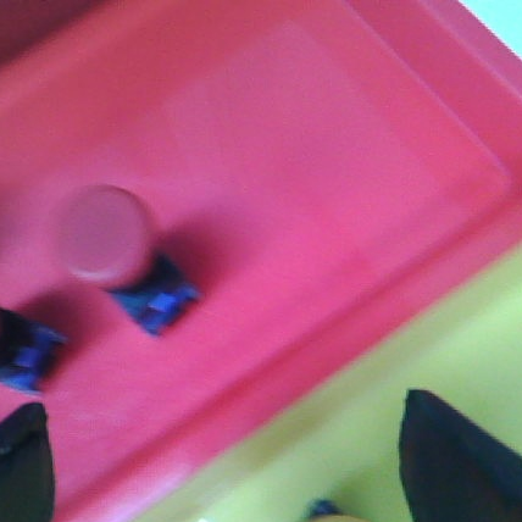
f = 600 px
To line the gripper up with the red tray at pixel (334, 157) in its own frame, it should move 5.1 centimeters to the right and 2.3 centimeters up.
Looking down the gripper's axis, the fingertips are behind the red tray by 19.9 centimeters.
